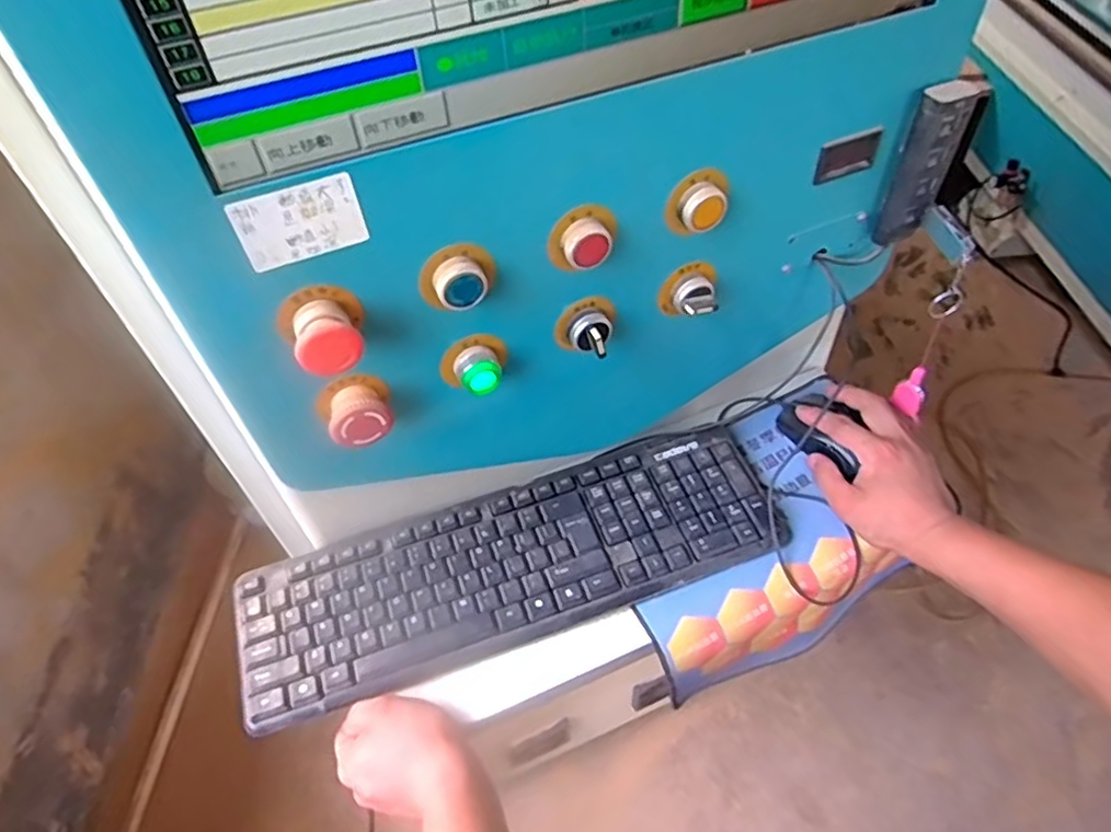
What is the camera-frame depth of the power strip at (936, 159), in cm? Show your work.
Edges: (963, 76), (890, 244)
Real span across the view ≈ 12.7 cm
Span in the image = √((963 - 890)² + (244 - 76)²) = 183 px
Focal length ≈ 710 px
Distance from the camera = focal length · real span / span in the image = 710 · 12.7 / 183 = 49.3 cm
